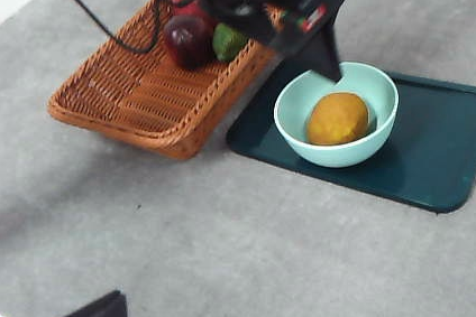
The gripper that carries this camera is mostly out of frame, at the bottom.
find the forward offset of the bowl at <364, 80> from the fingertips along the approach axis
~41.5 cm
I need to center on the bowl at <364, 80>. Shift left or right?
right
